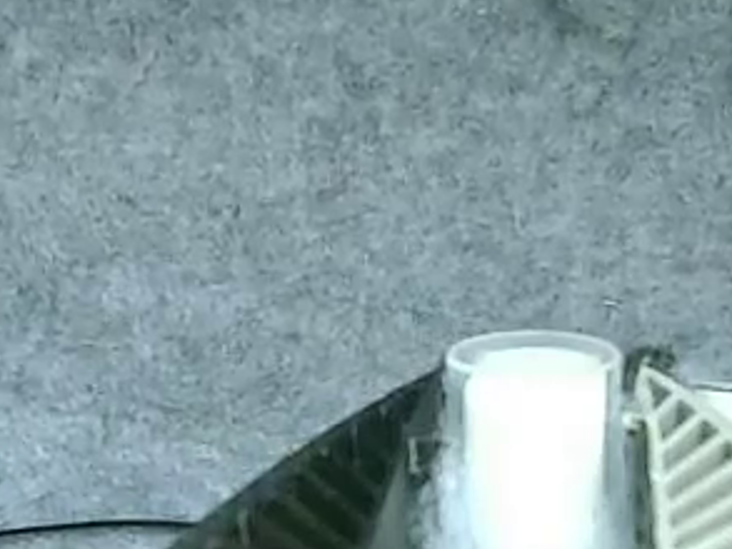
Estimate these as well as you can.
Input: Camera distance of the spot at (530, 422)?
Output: approx. 12.3 centimeters
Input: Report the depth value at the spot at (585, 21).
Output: approx. 24.6 centimeters
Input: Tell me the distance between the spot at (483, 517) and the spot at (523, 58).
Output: approx. 14.7 centimeters
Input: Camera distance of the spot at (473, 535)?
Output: approx. 12.6 centimeters
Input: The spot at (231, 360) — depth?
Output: approx. 26.5 centimeters
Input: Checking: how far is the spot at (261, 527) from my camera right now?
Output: approx. 11.1 centimeters
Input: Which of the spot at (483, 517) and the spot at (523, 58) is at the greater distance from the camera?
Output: the spot at (523, 58)
